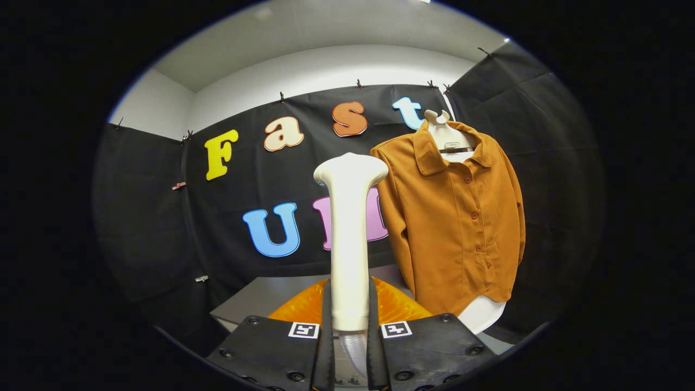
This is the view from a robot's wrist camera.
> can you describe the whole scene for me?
a gripper is holding a white-handled object upright in front of a black cloth backdrop decorated with big colorful letters. an orange-brown button-up shirt hangs on the right, and a grey surface sits behind the gripper. the view is a round fisheye image with dark edges.
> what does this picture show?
it's a fisheye view of a gripper holding something with a white handle, with a hanging shirt and colorful letters on a black backdrop behind it.
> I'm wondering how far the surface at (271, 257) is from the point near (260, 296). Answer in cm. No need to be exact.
48 centimetres
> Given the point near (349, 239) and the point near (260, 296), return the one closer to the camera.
the point near (349, 239)
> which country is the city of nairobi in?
kenya
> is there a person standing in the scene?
no, nobody's in view
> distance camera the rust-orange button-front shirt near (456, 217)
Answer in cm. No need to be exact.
37 centimetres
